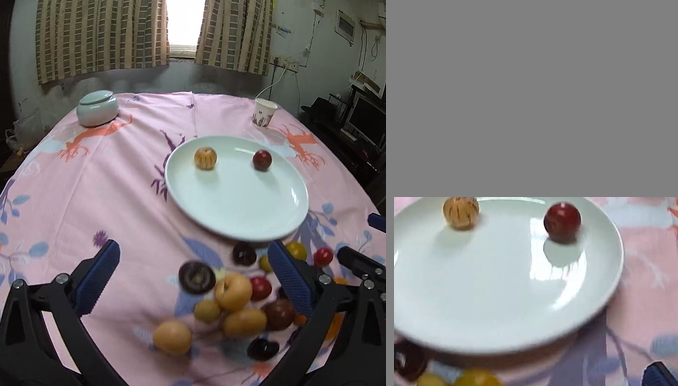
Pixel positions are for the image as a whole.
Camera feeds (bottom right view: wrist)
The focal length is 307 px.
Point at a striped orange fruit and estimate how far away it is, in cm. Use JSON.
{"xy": [460, 211], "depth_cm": 32.8}
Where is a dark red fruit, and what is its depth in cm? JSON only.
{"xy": [561, 222], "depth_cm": 30.5}
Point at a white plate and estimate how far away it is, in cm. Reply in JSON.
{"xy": [471, 303], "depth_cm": 27.2}
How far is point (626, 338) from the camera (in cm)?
23.4
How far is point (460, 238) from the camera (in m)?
0.340
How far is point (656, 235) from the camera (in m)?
0.330
